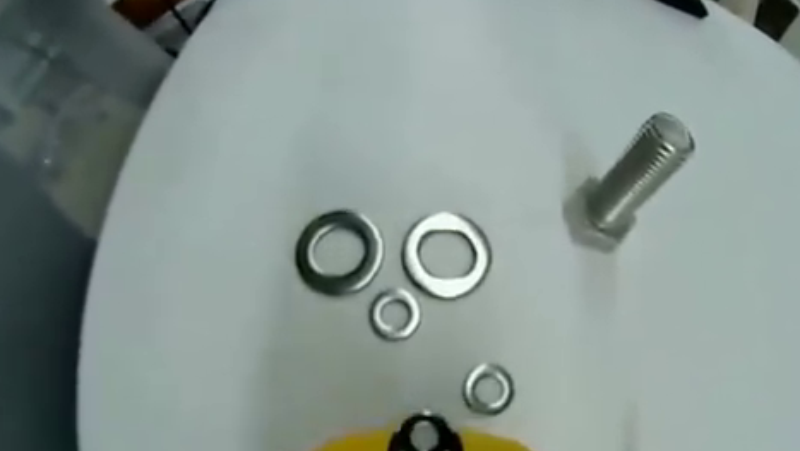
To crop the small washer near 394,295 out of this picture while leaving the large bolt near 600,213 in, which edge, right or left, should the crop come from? Left.
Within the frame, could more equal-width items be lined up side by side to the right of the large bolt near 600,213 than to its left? No.
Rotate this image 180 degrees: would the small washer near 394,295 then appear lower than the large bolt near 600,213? No.
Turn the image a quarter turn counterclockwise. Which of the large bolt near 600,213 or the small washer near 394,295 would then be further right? The small washer.
